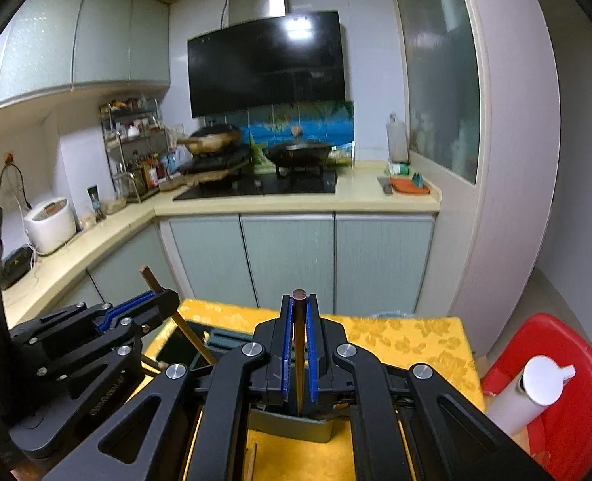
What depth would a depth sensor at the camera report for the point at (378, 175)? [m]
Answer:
around 1.134 meters
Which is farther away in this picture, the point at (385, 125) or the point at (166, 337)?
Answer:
the point at (385, 125)
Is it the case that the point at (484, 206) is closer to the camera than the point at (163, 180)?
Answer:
yes
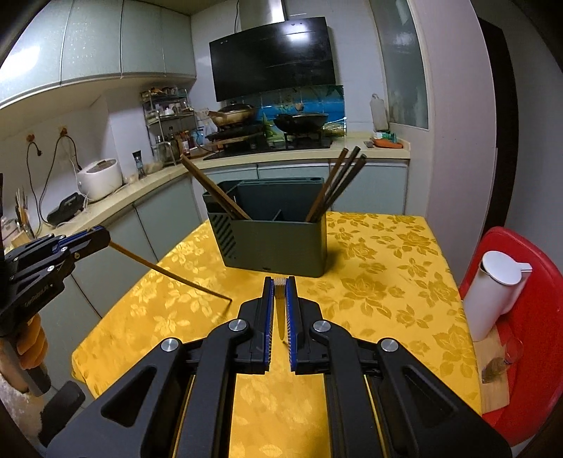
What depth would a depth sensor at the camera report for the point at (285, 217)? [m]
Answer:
around 0.389 meters
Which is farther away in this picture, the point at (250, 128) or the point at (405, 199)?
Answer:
the point at (250, 128)
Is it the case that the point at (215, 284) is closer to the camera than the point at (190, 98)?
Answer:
yes
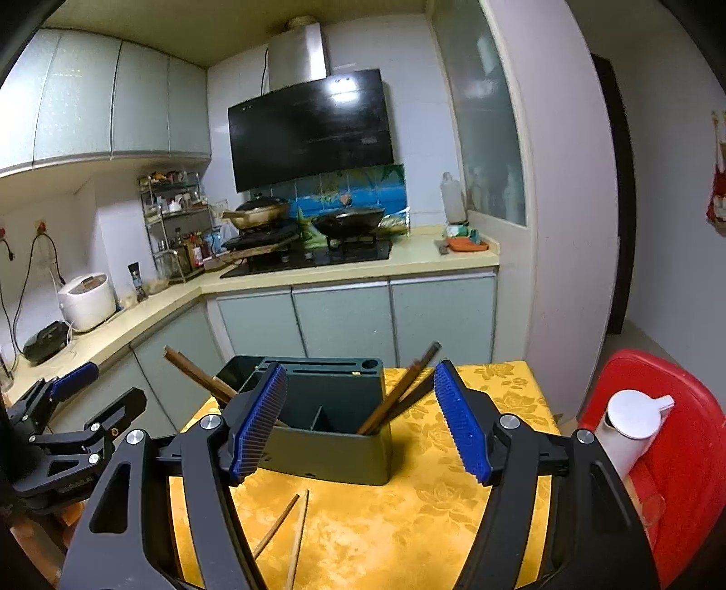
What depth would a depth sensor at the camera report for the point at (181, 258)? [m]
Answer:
around 1.202 meters
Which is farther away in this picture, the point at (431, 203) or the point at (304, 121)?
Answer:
the point at (431, 203)
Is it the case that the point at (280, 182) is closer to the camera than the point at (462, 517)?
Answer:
no
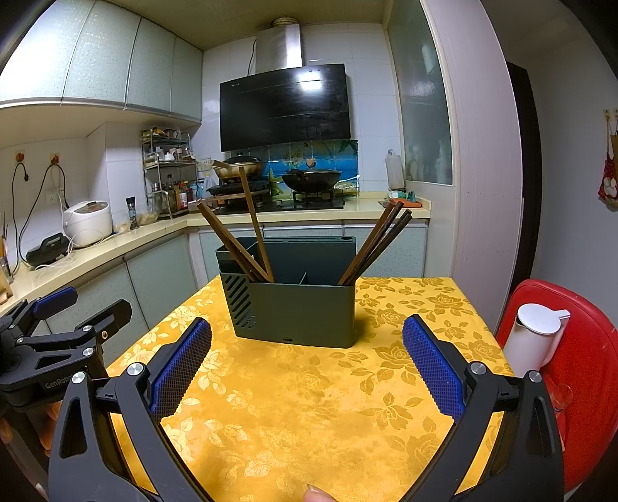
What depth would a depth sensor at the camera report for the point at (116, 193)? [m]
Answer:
around 0.991 meters
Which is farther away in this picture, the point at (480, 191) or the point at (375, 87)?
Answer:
the point at (375, 87)
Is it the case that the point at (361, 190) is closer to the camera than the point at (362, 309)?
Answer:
no
